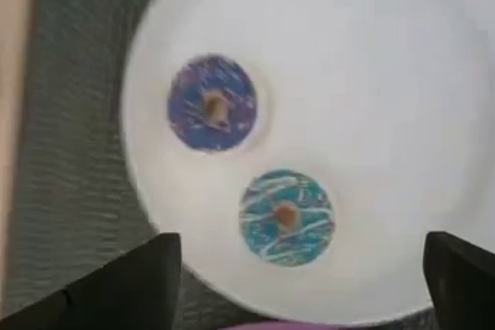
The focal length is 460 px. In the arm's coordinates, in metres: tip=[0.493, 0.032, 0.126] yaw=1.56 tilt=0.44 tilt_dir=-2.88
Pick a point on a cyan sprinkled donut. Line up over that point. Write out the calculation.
Cyan sprinkled donut: at (284, 207)
Spot straight below the gripper: (316, 235)
Offset right in the picture ≈ -0.014 m
Offset up in the picture ≈ 0.012 m
Picture right, in the arm's axes = (cos(yaw), sin(yaw)) = (cos(1.56), sin(1.56)) = (0.011, 1.000)
Picture up, in the arm's axes = (-sin(yaw), cos(yaw)) = (-1.000, 0.011)
Move = offset right × picture right + offset up × picture up = -0.014 × (0.011, 1.000) + 0.012 × (-1.000, 0.011) = (-0.012, -0.014) m
New position = tip + move = (0.493, 0.032) + (-0.012, -0.014) = (0.481, 0.018) m
Distance to move = √((-0.012)² + (-0.014)²) = 0.018 m
Lined up to begin with (within 0.02 m)? 0.018 < 0.02, so yes
